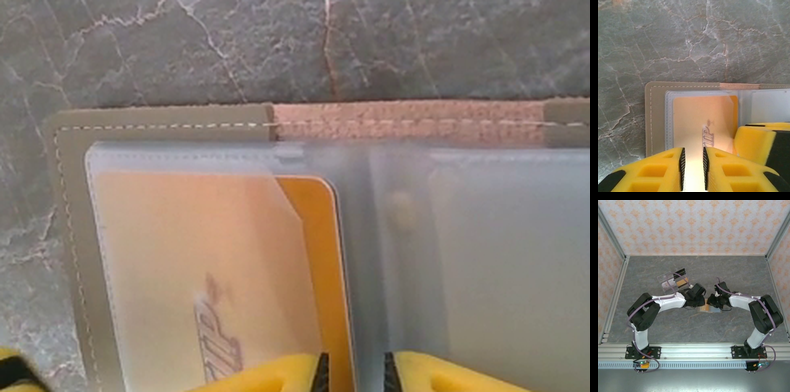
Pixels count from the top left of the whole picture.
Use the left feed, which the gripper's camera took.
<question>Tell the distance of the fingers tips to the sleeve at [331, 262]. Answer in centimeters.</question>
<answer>1.8 cm</answer>
